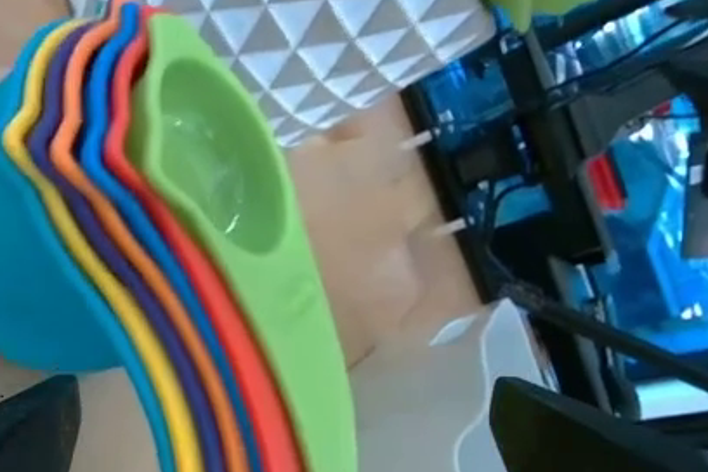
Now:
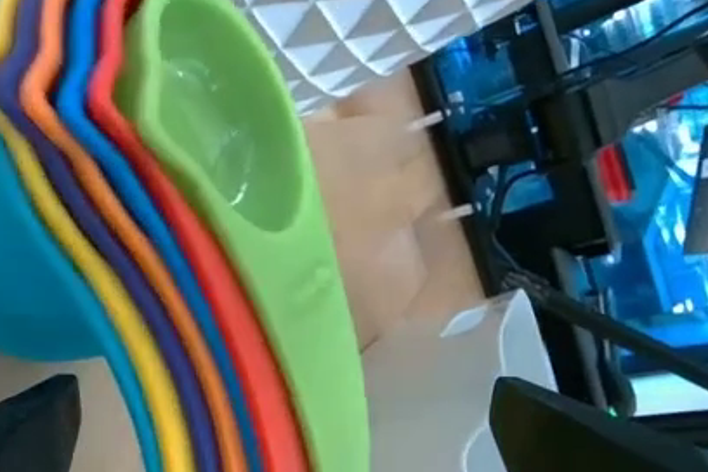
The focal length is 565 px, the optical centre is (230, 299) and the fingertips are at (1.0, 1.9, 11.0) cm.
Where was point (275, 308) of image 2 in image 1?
[265, 320]
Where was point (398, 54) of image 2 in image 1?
[373, 90]
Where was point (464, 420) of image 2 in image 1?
[455, 421]
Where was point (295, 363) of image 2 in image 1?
[284, 365]
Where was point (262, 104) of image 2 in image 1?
[250, 147]
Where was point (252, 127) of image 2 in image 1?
[241, 165]
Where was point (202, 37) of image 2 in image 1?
[196, 92]
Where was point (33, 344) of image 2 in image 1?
[61, 359]
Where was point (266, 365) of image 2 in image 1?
[259, 367]
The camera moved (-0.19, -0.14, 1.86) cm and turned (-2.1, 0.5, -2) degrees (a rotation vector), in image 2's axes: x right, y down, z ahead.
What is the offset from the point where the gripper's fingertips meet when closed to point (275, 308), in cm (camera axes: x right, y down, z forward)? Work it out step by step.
In image 1: (265, 320)
Lens distortion: small
Without the rotation = (265, 320) rotated by (2.1, -0.5, 2) degrees = (260, 300)
Shift in x = 260 - 275 = -15 px
Pixels from centre = 260 - 230 = 30 px
Depth = (focal length × move right - pixels from centre × move ahead) / shift = (565 × (-0.19) - 30 × 1.86) / (-15) = (-107.35 - 55.8) / (-15) = -163.15 / (-15) = 10.9 cm
Right of the camera = (x - centre x) × depth / focal length = (275 - 230) × 10.9 / 565 = 0.9 cm
Down from the camera = (y - centre y) × depth / focal length = (308 - 299) × 10.9 / 565 = 0.2 cm
Offset = (right, down, depth) - fingertips = (0.9, 0.2, 10.9) - (1.0, 1.9, 11.0) = (-0.1, -1.7, -0.1) cm
Between the fingers? maybe
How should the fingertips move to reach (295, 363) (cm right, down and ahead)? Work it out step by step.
In image 1: (284, 365)
Lens distortion: small
Without the rotation = (284, 365) rotated by (2.1, -0.5, 2) degrees = (277, 346)
Shift in x = 277 - 295 = -18 px
Pixels from centre = 277 - 230 = 47 px
Depth = (focal length × move right - pixels from centre × move ahead) / shift = (565 × (-0.19) - 47 × 1.86) / (-18) = (-107.35 - 87.42) / (-18) = -194.77 / (-18) = 10.8 cm
Right of the camera = (x - centre x) × depth / focal length = (295 - 230) × 10.8 / 565 = 1.2 cm
Down from the camera = (y - centre y) × depth / focal length = (363 - 299) × 10.8 / 565 = 1.2 cm
Offset = (right, down, depth) - fingertips = (1.2, 1.2, 10.8) - (1.0, 1.9, 11.0) = (0.2, -0.7, -0.2) cm
Between the fingers? yes
